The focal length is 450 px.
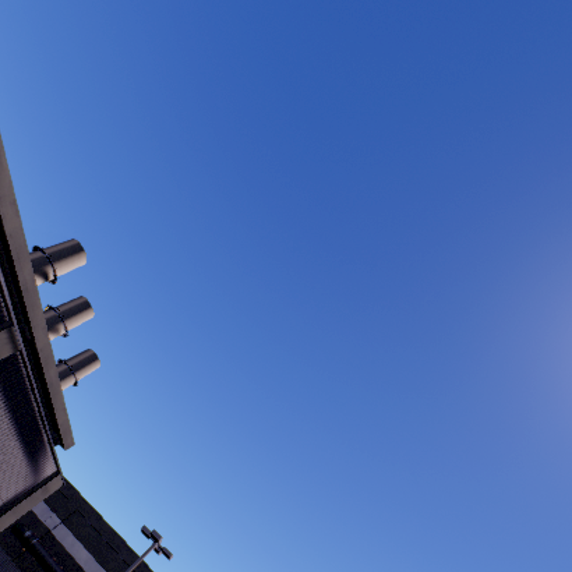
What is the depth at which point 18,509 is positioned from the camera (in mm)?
14957

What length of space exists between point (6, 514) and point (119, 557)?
896 inches

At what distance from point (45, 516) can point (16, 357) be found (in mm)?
30186

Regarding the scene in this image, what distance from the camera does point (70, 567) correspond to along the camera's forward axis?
1222 inches

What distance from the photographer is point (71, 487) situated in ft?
117

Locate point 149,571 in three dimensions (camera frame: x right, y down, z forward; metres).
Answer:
(-11.04, 22.73, 31.84)

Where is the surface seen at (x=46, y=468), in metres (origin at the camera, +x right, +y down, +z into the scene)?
(-9.18, 6.96, 15.50)

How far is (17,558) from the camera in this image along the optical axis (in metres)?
30.7

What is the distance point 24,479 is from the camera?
14750 millimetres

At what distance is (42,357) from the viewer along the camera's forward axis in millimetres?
22643

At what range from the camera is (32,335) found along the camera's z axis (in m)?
21.6

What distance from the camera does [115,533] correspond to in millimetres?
33484

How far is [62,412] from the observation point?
25.9m

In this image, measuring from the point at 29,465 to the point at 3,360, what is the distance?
535 centimetres

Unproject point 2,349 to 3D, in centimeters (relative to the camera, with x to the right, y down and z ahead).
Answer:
(-771, 178, 1135)
